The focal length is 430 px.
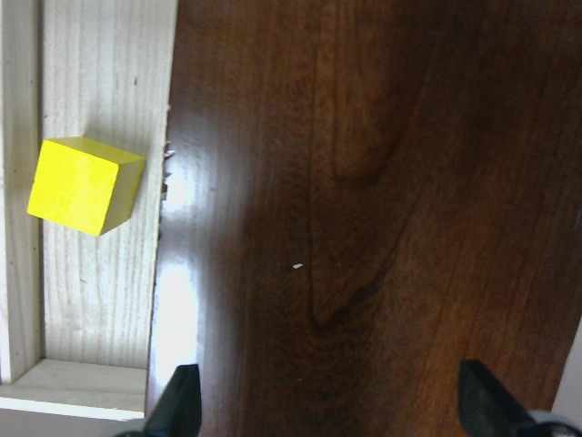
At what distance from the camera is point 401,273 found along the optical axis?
0.808ft

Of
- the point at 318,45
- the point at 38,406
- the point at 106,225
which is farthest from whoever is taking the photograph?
the point at 38,406

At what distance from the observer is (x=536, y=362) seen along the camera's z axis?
0.26 metres

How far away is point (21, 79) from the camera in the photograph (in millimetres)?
275

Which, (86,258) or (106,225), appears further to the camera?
(86,258)

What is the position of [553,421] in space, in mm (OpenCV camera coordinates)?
(66, 53, 109)

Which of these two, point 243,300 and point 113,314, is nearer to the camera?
point 243,300

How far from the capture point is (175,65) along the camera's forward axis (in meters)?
0.22

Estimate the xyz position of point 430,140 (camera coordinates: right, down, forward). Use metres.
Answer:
(0.071, -0.042, 0.230)

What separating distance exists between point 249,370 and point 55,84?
232 millimetres

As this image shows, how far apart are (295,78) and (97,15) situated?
158 mm

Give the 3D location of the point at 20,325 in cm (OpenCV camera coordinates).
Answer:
(-20.5, 8.0, 31.3)

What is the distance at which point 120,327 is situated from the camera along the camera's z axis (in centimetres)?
33.9

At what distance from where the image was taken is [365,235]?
24.1cm

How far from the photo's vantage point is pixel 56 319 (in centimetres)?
33.7

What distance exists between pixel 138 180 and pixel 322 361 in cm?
17.9

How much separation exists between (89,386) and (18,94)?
0.22 meters

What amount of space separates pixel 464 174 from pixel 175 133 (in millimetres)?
157

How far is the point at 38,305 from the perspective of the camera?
33.2 cm

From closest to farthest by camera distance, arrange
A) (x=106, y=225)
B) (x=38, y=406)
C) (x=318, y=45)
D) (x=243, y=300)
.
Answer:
(x=318, y=45) → (x=243, y=300) → (x=106, y=225) → (x=38, y=406)

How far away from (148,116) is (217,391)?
18.9 centimetres

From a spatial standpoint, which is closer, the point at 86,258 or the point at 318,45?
the point at 318,45

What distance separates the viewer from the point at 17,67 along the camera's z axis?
270 mm
